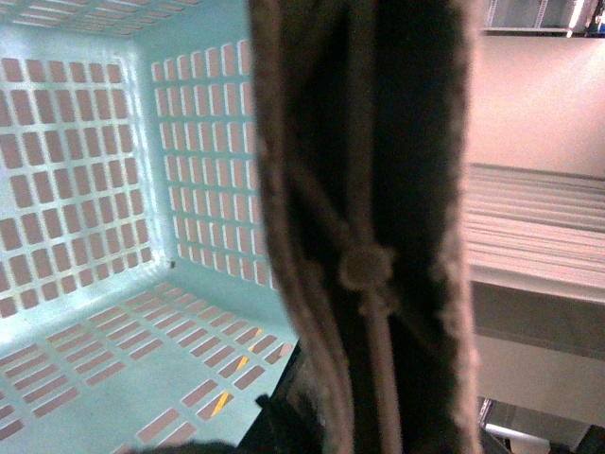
The surface at (249, 295) sits 300 millimeters from the camera.
The surface at (45, 67) appears at a camera distance of 247 millimeters.
The depth of the surface at (225, 129) is 268 millimeters.
The depth of the surface at (180, 212) is 323 millimeters.
The distance from the surface at (249, 295) to the surface at (225, 129) is 128 millimeters.
The z-distance from the camera to the surface at (146, 66) is 285 millimeters.
From where the picture was taken, the surface at (168, 164) is about 312 millimeters away.
